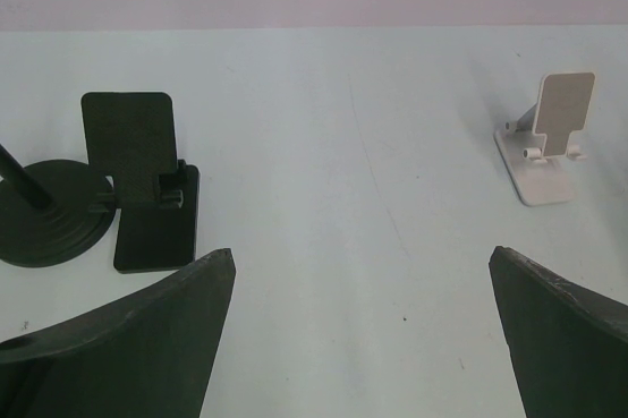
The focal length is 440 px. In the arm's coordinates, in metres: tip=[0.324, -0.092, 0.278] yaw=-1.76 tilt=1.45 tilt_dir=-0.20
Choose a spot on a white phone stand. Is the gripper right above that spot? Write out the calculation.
White phone stand: at (540, 185)
Spot straight below the gripper: (326, 386)
Error right in the image ≈ 0.236 m
Error up in the image ≈ 0.219 m
Image right, in the arm's axes = (cos(yaw), sin(yaw)) = (cos(-1.76), sin(-1.76)) = (-0.188, -0.982)
Image up, in the arm's axes = (-sin(yaw), cos(yaw)) = (0.982, -0.188)
Move = error right × image right + error up × image up = 0.236 × (-0.188, -0.982) + 0.219 × (0.982, -0.188) = (0.171, -0.273) m
New position = tip + move = (0.324, -0.092) + (0.171, -0.273) = (0.495, -0.365) m
Length of the move = √(0.171² + (-0.273)²) = 0.322 m
Lined up (within 0.02 m)? 0.322 ≥ 0.02, so no
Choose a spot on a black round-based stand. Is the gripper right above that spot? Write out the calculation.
Black round-based stand: at (49, 224)
Spot straight below the gripper: (326, 386)
Error right in the image ≈ -0.260 m
Error up in the image ≈ 0.129 m
Image right, in the arm's axes = (cos(yaw), sin(yaw)) = (cos(-1.76), sin(-1.76)) = (-0.188, -0.982)
Image up, in the arm's axes = (-sin(yaw), cos(yaw)) = (0.982, -0.188)
Move = error right × image right + error up × image up = -0.260 × (-0.188, -0.982) + 0.129 × (0.982, -0.188) = (0.176, 0.231) m
New position = tip + move = (0.324, -0.092) + (0.176, 0.231) = (0.500, 0.139) m
Length of the move = √(0.176² + 0.231²) = 0.290 m
Lined up (within 0.02 m)? 0.290 ≥ 0.02, so no
